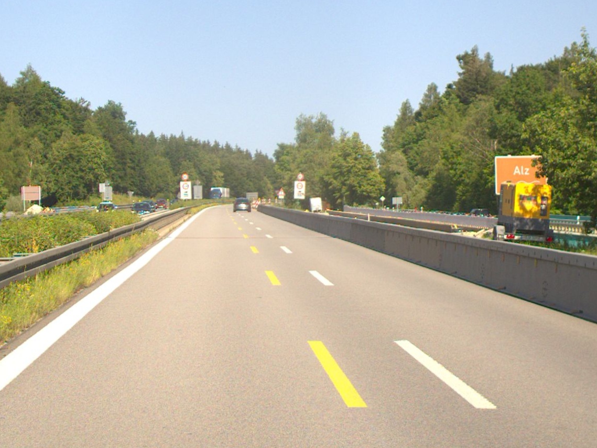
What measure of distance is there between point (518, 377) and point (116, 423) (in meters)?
4.36

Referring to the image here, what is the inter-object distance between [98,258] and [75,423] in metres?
17.7

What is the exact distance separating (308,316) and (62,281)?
3950 millimetres

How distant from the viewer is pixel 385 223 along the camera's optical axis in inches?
2090

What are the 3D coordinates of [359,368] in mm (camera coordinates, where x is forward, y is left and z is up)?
(15795, -535, -1259)

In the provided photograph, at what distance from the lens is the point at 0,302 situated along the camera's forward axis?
19.0m

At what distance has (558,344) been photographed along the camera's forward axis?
59.7 feet

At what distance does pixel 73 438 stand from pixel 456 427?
8.20 feet

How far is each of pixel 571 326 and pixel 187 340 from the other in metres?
4.81

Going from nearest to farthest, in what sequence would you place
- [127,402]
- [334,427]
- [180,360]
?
[334,427] < [127,402] < [180,360]

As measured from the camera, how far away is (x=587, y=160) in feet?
176

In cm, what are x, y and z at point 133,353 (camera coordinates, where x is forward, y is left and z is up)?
(1710, 157, -123)

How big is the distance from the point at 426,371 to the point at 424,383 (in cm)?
97

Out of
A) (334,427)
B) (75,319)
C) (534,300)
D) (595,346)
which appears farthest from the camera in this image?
(534,300)

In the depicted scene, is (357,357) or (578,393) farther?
(357,357)

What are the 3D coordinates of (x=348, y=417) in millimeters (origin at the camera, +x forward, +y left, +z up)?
(12271, -339, -1313)

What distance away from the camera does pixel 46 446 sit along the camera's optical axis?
1086 cm

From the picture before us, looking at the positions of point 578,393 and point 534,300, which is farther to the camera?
point 534,300

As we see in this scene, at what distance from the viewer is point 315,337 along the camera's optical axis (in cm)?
1912

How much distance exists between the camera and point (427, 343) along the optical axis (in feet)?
60.6

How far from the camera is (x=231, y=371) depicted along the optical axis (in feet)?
51.1

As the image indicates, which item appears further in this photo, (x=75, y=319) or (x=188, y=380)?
(x=75, y=319)

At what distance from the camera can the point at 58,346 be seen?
58.5 ft
